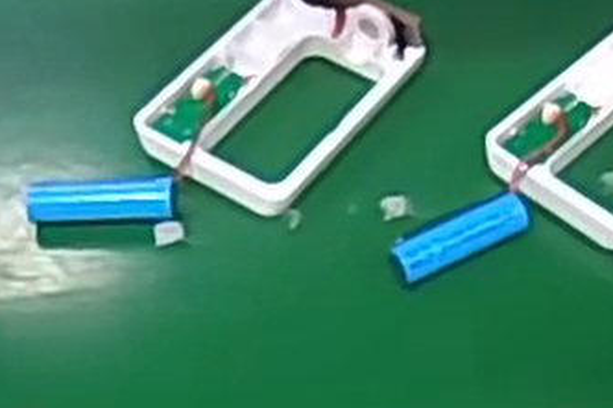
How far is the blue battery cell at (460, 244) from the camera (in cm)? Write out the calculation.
Opposite edges: (396, 266), (526, 206)
True span ≈ 4.9 cm
Span in the image = sqrt((526 - 396)^2 + (266 - 206)^2) = 143 px
Focal length ≈ 1400 px
Depth = focal length * true span / span in the image = 1400 * 4.9 / 143 = 48.0 cm
